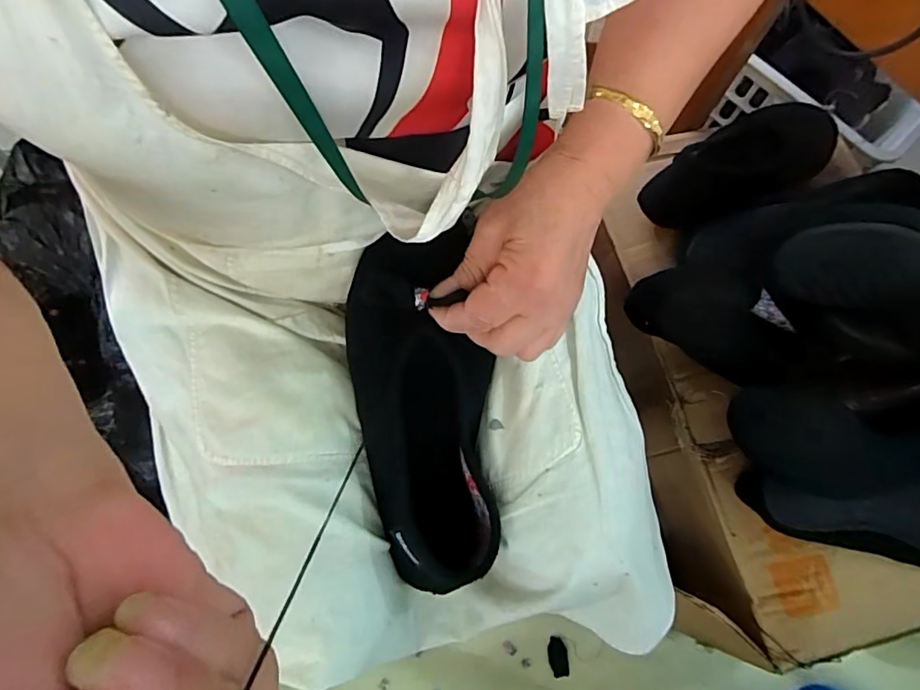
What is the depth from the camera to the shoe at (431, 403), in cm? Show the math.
Edges: (388, 235), (444, 593)
Physical size parallel to the image plane ≈ 24.0 cm
Size in pixels = sqrt((444 - 388)^2 + (593 - 235)^2) = 362 px
Focal length ≈ 520 px
Distance = focal length * physical size / size in pixels = 520 * 24.0 / 362 = 34.5 cm
